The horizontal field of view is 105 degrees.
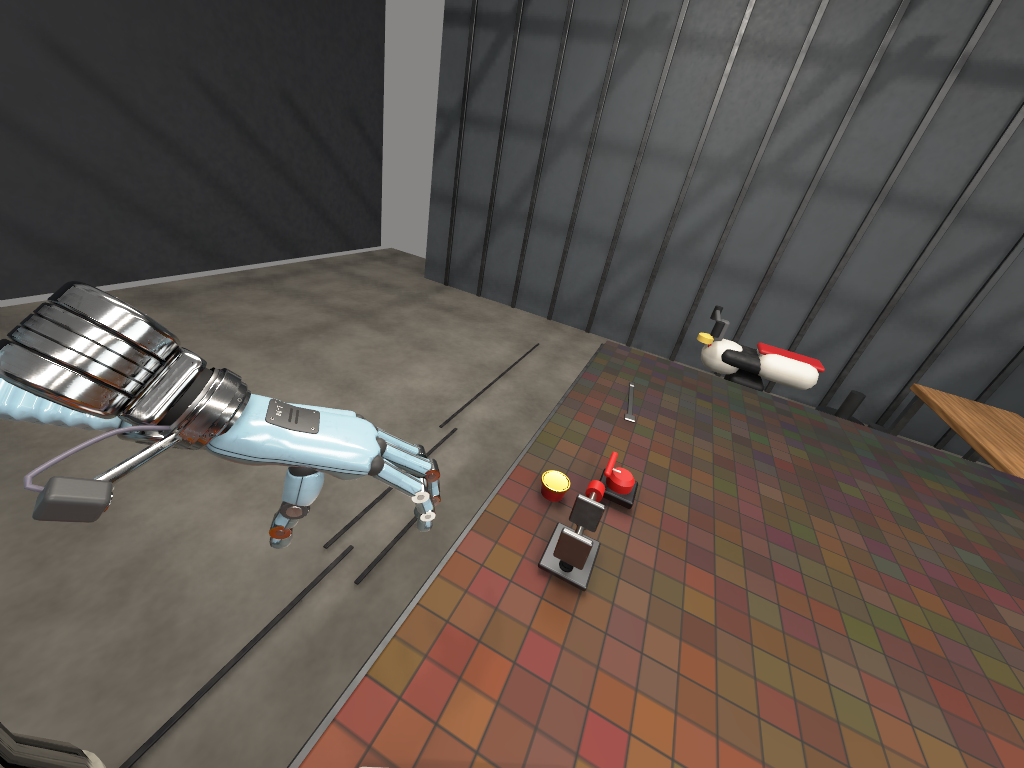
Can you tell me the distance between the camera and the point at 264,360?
3243mm

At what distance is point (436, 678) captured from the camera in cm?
76.6

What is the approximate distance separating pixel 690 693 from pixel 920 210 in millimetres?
4761

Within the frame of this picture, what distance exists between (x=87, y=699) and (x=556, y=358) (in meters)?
3.80

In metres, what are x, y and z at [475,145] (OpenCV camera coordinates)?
(-0.451, -2.950, 4.898)

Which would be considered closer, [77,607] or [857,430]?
[77,607]

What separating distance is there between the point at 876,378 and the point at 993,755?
4.40 meters

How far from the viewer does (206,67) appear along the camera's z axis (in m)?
3.97

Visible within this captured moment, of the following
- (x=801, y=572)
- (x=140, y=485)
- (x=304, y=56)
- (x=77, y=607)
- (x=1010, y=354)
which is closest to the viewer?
(x=801, y=572)

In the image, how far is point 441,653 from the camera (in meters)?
0.81

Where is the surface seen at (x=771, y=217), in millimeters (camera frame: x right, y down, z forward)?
(2603, -1670, 3973)

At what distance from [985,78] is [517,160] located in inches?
157.84

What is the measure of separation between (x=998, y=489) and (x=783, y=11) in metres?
4.01

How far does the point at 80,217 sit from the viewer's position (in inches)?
139.51

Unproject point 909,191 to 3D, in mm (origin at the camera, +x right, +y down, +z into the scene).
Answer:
(3516, -1703, 3503)

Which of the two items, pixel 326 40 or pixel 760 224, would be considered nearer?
pixel 760 224

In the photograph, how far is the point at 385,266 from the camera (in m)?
6.10

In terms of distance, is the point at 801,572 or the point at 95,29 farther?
the point at 95,29

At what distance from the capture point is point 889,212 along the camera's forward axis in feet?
11.84

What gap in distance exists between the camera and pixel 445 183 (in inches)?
206.63

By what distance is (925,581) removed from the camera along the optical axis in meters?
1.22

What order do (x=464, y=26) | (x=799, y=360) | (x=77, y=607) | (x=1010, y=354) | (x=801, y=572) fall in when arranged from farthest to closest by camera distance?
(x=464, y=26) → (x=1010, y=354) → (x=799, y=360) → (x=77, y=607) → (x=801, y=572)

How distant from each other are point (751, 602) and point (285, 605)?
1.74m
